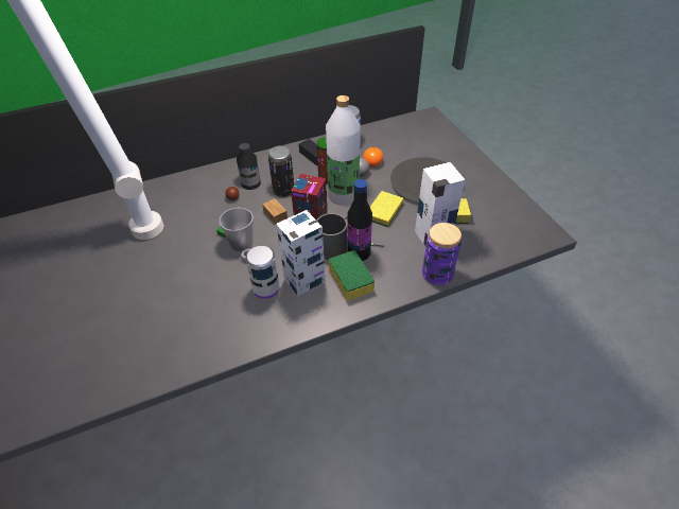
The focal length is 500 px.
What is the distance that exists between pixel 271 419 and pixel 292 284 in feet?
2.933

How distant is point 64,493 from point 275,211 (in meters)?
1.267

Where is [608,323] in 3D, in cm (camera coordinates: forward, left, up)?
(215.8, -116.0, -30.0)

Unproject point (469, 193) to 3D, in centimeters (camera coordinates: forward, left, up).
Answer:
(144.9, -37.6, 17.7)

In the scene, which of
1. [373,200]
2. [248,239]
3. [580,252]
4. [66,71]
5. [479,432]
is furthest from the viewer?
[580,252]

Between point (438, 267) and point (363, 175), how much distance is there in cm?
44.1

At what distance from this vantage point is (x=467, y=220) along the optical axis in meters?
1.352

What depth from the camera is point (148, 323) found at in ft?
3.795

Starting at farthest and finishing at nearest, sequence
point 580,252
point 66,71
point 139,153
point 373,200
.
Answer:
point 580,252 > point 139,153 > point 373,200 > point 66,71

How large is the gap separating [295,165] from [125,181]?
0.521m

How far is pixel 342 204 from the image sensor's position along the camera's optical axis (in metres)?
1.417

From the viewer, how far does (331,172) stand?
4.429 ft

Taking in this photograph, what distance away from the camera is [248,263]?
3.672 ft

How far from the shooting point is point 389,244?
1317mm

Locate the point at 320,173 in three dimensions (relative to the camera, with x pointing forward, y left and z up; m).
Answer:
(1.461, 0.054, 0.237)

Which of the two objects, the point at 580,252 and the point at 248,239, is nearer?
the point at 248,239

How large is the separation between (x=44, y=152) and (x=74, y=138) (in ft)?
0.315

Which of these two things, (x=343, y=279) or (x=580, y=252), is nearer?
(x=343, y=279)

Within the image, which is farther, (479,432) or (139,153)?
(479,432)

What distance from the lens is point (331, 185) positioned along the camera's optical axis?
138.5 centimetres

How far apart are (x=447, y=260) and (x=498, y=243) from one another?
0.240 m

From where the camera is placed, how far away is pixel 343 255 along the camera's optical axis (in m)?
1.239

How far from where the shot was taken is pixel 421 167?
152.3 centimetres
